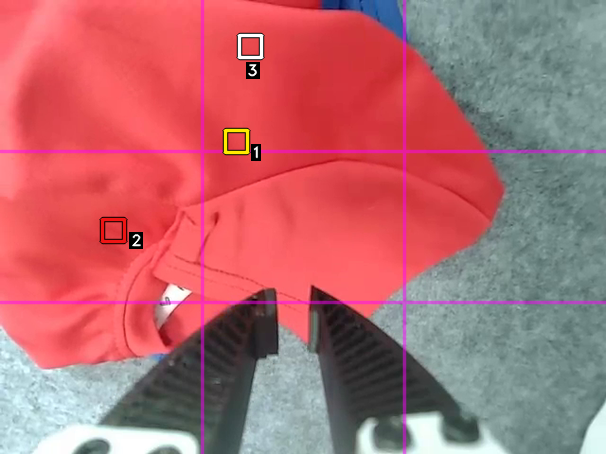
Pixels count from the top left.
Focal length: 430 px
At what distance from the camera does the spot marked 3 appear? I'd estimate 10.7 centimetres.
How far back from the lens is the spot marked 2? Around 13.6 centimetres.
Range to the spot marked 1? About 12.1 centimetres.
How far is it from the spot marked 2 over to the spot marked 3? It's about 7.2 centimetres.
